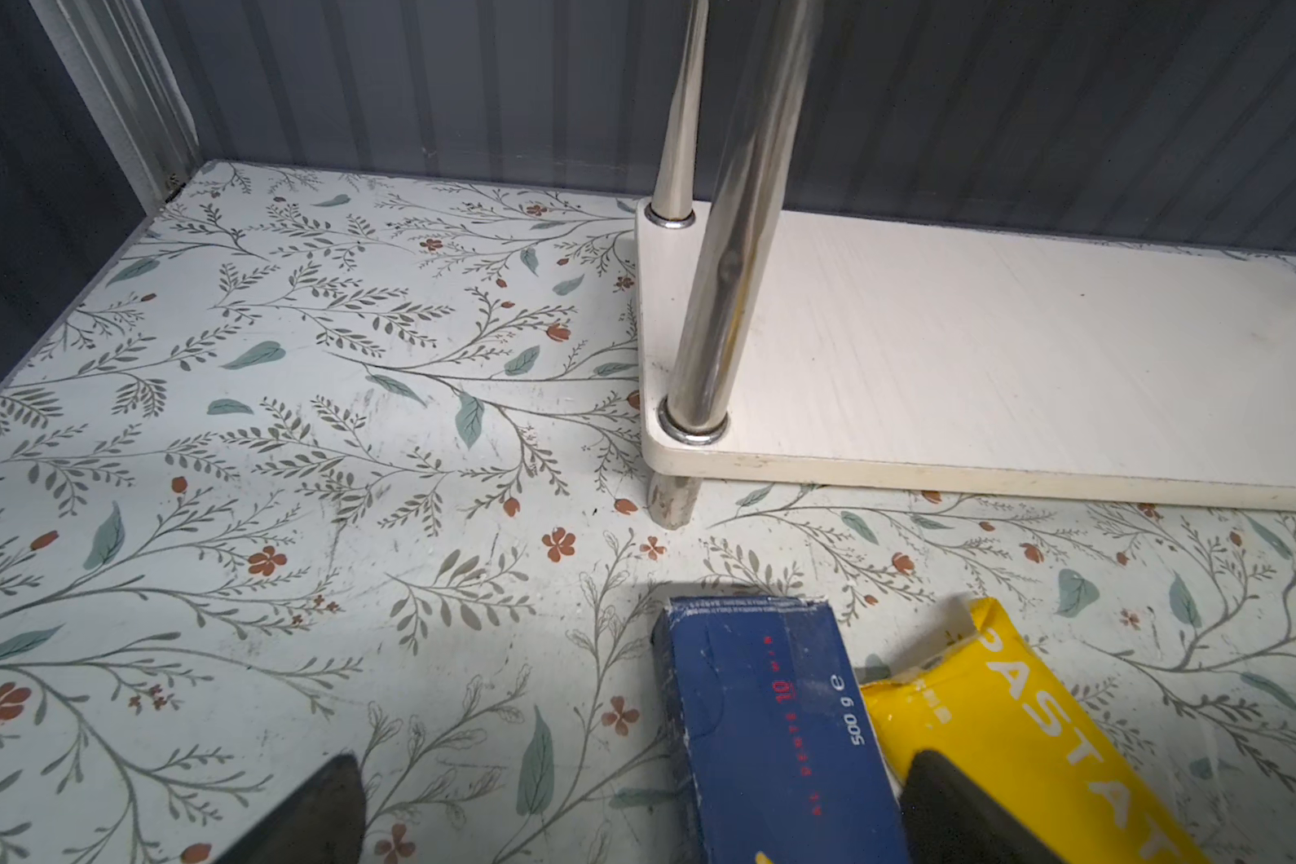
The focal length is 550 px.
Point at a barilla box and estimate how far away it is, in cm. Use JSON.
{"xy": [792, 810], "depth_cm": 17.3}
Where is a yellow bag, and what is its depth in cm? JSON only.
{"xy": [983, 705], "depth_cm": 21.3}
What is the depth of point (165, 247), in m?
0.365
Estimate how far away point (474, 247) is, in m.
0.404
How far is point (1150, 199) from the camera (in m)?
0.557
